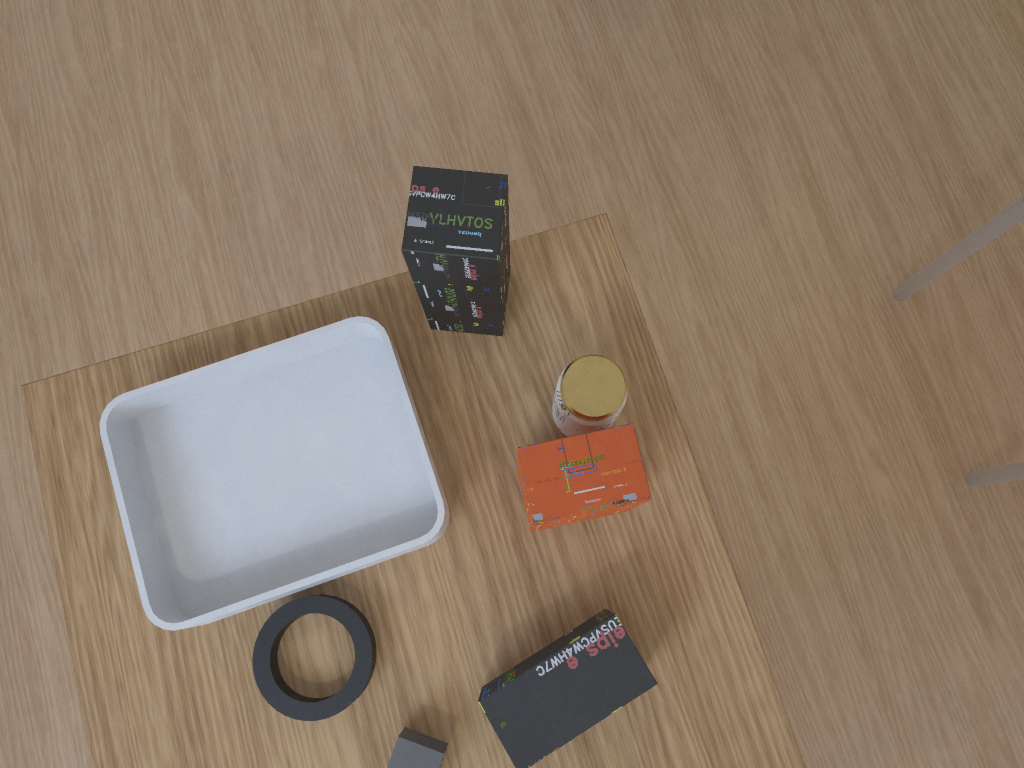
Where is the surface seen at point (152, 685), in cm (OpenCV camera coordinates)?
(-32.8, 27.5, 74.9)

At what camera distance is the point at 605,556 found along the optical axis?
77.1 centimetres

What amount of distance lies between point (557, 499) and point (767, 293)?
3.741ft

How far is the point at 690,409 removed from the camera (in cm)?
157.9

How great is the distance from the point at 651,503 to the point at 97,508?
0.529 m

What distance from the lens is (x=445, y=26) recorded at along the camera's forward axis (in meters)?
1.760

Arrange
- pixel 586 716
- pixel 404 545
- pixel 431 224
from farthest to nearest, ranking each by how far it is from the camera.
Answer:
1. pixel 404 545
2. pixel 586 716
3. pixel 431 224

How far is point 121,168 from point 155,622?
128.3cm

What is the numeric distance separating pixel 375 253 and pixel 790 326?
837mm

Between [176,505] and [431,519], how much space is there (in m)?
0.244

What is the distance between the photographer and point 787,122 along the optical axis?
1706mm

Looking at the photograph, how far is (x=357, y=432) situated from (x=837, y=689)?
3.657 ft

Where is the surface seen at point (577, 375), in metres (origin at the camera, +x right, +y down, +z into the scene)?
(0.055, -0.007, 0.688)

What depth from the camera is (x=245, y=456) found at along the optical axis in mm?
790

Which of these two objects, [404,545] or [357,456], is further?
[357,456]

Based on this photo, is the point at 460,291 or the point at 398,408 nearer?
the point at 460,291

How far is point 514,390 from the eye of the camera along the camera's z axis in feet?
2.641

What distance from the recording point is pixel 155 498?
2.565 ft

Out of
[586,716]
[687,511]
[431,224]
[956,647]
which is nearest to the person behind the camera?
[431,224]

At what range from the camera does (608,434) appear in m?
0.635

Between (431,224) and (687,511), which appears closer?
(431,224)

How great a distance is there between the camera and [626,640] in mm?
678

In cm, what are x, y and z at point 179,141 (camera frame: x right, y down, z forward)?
(-69.2, -50.5, 170.6)
